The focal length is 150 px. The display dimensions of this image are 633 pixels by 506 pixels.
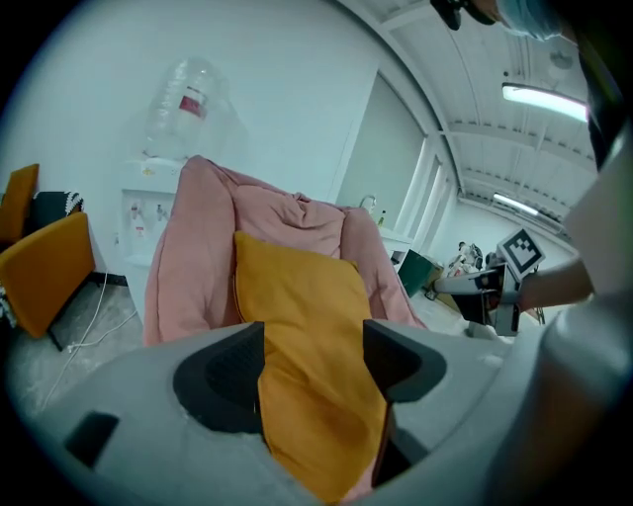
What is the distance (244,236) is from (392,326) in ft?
0.970

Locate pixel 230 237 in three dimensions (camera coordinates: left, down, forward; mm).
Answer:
(176, -24, 279)

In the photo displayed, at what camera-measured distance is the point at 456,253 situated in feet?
11.765

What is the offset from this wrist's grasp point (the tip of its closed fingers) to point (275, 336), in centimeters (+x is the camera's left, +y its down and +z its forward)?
(7.0, 7.5, 8.7)

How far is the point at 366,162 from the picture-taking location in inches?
54.24

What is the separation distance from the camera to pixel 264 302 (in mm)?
224

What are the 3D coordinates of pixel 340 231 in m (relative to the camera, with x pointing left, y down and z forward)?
(-0.084, -0.064, 0.532)

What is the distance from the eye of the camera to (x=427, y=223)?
289.4 cm

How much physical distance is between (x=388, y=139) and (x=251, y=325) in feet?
6.812

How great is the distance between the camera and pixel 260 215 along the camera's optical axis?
339 mm

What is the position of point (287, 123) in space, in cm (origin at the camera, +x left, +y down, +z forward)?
(19.7, -82.9, 79.4)

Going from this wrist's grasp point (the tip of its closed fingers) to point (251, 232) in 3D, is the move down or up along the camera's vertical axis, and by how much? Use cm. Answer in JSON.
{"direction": "up", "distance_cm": 9.2}

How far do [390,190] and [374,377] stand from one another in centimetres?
214.2

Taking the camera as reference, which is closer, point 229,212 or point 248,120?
point 229,212

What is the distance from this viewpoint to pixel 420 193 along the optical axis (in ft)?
6.869

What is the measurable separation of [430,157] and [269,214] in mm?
2945

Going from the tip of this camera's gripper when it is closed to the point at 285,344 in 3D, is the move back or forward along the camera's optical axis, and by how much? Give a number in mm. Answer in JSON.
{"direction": "forward", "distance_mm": 85}

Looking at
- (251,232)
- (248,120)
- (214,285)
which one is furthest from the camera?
(248,120)

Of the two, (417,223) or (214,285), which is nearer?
(214,285)

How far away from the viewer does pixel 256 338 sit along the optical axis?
0.073 m

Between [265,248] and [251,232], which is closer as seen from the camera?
[265,248]

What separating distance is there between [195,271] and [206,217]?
10.0cm

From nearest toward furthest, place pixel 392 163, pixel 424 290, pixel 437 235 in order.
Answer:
pixel 392 163 < pixel 424 290 < pixel 437 235

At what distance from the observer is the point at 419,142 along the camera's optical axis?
1.823 m

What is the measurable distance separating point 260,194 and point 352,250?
350 mm

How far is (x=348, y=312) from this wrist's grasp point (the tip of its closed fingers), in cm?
19.5

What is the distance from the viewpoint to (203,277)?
0.629 feet
